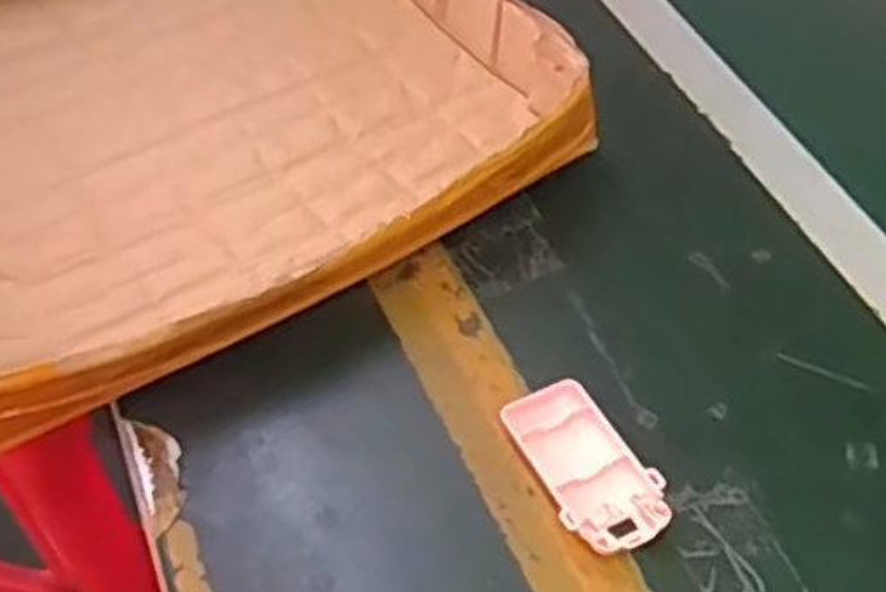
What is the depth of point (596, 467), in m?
0.505
